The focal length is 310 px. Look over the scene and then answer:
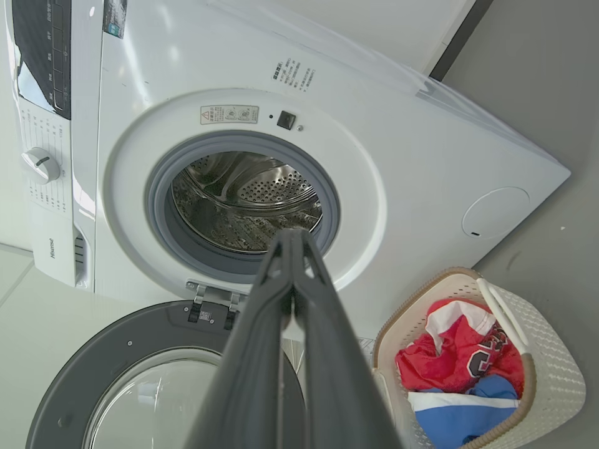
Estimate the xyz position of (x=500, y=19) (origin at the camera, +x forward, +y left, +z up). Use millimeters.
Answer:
(779, -514, 526)

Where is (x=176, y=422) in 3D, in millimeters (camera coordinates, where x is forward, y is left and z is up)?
(510, 208, -336)

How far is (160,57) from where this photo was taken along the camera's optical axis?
35.9 centimetres

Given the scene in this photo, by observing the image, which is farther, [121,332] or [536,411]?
[121,332]

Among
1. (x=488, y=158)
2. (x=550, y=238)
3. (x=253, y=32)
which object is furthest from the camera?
(x=550, y=238)

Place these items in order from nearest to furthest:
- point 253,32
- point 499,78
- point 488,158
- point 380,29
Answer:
1. point 253,32
2. point 488,158
3. point 499,78
4. point 380,29

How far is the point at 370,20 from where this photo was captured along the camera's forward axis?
0.842 metres

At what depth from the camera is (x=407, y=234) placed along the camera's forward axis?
552 millimetres

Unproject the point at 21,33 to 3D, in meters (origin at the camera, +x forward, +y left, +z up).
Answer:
(0.350, 0.344, 0.236)

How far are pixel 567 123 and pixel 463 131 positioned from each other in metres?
0.279

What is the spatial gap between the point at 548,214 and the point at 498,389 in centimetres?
30.7

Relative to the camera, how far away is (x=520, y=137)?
51.8 cm

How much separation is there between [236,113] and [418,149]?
26.5 centimetres

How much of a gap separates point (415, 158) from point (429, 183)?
5.4cm

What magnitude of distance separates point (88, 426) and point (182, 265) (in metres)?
0.301

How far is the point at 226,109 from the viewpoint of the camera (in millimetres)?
418

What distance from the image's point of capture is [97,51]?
0.355 metres

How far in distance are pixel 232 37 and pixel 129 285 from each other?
53.3cm

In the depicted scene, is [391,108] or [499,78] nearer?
[391,108]

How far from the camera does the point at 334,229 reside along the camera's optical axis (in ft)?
1.844

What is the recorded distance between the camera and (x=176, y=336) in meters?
0.580

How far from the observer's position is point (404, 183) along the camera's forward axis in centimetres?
48.4

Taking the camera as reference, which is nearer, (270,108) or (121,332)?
(270,108)
